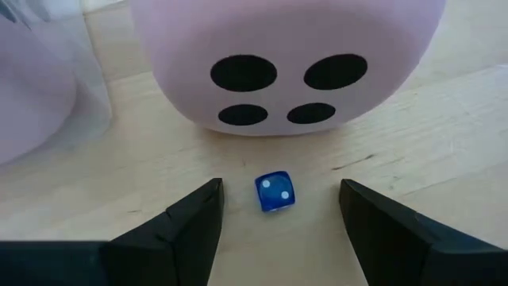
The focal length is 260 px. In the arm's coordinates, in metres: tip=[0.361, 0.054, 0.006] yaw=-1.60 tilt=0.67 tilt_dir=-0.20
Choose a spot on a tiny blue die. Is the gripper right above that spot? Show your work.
Tiny blue die: pixel (274, 191)
Spot straight below the gripper: (279, 190)
Error right in the picture ≈ -0.002 m
Error up in the picture ≈ -0.001 m
Picture right, in the arm's axes = (cos(yaw), sin(yaw)) = (cos(-1.60), sin(-1.60)) = (-0.029, -1.000)
Picture up, in the arm's axes = (-sin(yaw), cos(yaw)) = (1.000, -0.029)
Move = error right × picture right + error up × picture up = -0.002 × (-0.029, -1.000) + (-0.001) × (1.000, -0.029) = (-0.001, 0.002) m
Target = tip + move = (0.361, 0.054) + (-0.001, 0.002) = (0.360, 0.056) m
Length of the move = √((-0.001)² + 0.002²) = 0.002 m
Lined up (within 0.02 m)? 0.002 < 0.02, so yes
